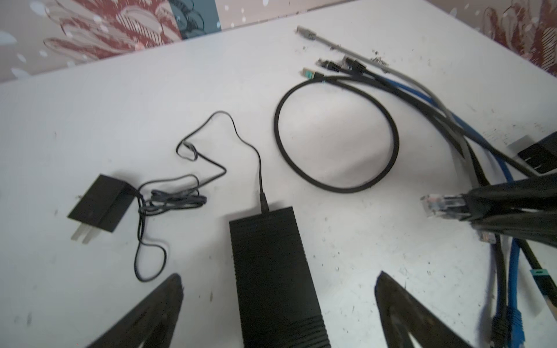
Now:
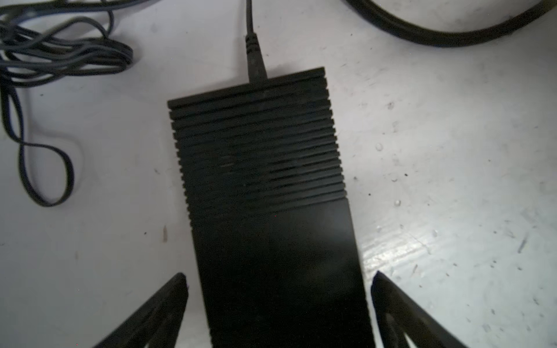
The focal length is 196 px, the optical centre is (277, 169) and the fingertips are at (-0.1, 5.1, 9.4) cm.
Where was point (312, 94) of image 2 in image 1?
[288, 217]
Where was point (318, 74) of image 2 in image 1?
[290, 209]
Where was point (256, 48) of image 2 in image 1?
[264, 198]
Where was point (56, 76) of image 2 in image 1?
[166, 210]
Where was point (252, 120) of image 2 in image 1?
[264, 229]
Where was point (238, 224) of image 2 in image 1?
[259, 279]
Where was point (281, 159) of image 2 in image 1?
[277, 247]
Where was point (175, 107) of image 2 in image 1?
[231, 224]
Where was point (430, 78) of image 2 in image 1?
[341, 206]
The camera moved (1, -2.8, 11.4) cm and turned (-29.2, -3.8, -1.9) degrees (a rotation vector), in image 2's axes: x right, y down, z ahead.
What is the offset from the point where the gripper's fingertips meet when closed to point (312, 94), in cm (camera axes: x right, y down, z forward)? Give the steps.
Same point in image 1: (288, 217)
Lens distortion: small, but non-square pixels can throw off triangulation
Estimated depth ≈ 7.9 cm
Right of the camera ≈ 1.4 cm
Down from the camera ≈ -2.8 cm
Offset = (right, down, depth) − fingertips = (1.4, -2.8, 7.9) − (-0.1, 5.1, 9.4) = (1.5, -7.9, -1.5) cm
Between the fingers? no
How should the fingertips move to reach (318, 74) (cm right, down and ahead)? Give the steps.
Same point in image 1: (290, 209)
Lens distortion: small, but non-square pixels can throw off triangulation
Estimated depth ≈ 7.8 cm
Right of the camera ≈ 1.6 cm
Down from the camera ≈ -3.6 cm
Offset = (right, down, depth) − fingertips = (1.6, -3.6, 7.8) − (-0.1, 5.1, 9.4) = (1.7, -8.7, -1.6) cm
Between the fingers? no
